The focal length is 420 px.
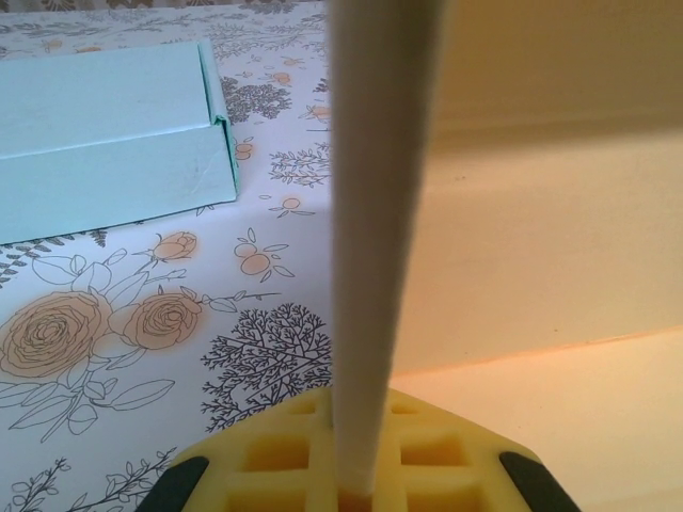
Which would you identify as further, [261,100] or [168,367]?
[261,100]

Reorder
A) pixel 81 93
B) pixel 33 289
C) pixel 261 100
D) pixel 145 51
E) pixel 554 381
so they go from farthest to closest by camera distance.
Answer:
pixel 261 100, pixel 145 51, pixel 81 93, pixel 33 289, pixel 554 381

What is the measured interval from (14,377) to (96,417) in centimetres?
3.7

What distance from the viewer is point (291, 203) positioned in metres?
0.209

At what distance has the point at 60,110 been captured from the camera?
185 millimetres

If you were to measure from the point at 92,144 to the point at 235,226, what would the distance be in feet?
0.219

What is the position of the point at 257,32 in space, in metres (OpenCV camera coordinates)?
(-0.078, -0.199, 0.367)

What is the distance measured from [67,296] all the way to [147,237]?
41 mm

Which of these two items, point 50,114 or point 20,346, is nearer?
point 20,346

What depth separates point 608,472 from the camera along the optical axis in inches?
4.45

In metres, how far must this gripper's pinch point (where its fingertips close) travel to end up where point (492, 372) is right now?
0.048

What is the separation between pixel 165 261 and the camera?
0.181 m

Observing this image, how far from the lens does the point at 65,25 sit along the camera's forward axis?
1.218 ft

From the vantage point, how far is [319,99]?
283 millimetres

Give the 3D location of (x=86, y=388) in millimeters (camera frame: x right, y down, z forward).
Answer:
(-89, 45, 141)

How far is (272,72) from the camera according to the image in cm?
31.2

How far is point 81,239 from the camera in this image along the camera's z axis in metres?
0.190

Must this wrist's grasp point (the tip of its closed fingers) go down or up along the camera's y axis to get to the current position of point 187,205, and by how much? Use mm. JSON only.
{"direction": "up", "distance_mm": 59}

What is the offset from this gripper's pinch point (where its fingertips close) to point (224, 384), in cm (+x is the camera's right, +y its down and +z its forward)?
(-4.3, 1.0, 5.0)

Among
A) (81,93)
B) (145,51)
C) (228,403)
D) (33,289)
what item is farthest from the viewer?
(145,51)

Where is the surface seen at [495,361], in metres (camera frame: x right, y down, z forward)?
(0.044, 0.030, 0.120)

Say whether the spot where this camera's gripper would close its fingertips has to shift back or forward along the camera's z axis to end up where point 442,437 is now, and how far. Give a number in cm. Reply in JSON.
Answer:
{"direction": "back", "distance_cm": 2.5}

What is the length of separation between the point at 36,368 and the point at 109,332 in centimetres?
2.5

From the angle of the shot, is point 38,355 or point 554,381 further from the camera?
point 38,355

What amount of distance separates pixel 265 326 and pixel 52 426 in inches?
2.93

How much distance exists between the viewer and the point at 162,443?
13.0 centimetres
